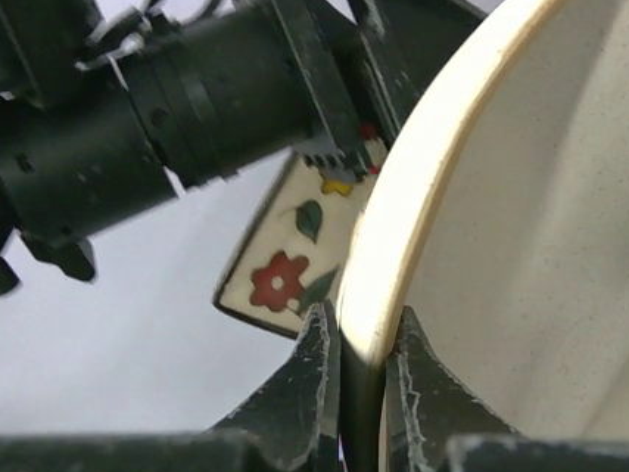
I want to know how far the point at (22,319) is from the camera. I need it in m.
0.634 m
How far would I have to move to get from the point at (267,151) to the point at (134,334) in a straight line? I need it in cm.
47.5 cm
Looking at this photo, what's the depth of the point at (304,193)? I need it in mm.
391 mm
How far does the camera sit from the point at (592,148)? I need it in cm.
17.2 cm
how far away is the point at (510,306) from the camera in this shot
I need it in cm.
17.6 cm
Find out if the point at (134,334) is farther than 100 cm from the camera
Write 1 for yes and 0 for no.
0
